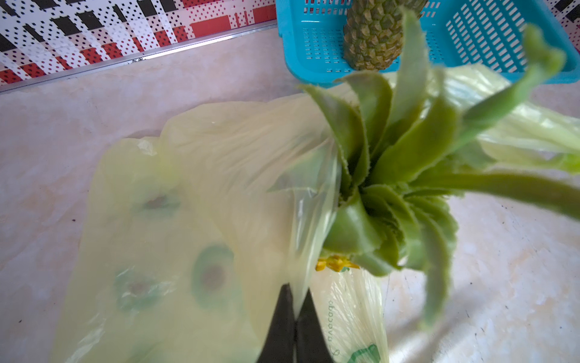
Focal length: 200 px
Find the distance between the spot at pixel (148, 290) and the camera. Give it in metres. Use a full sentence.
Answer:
From where the picture was taken, the spot at pixel (148, 290) is about 0.214 m away.
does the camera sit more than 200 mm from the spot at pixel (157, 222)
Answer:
yes
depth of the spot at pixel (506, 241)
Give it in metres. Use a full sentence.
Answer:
Relative to the camera, the spot at pixel (506, 241) sits at a depth of 0.269 m.
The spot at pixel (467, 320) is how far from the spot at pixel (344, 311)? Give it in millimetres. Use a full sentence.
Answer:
Measured in 3D, the distance from the spot at pixel (344, 311) to the spot at pixel (467, 320) is 147 mm.
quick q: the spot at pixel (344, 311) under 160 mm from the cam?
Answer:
no
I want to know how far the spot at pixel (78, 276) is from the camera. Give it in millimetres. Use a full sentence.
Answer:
Relative to the camera, the spot at pixel (78, 276) sits at a depth of 215 mm.
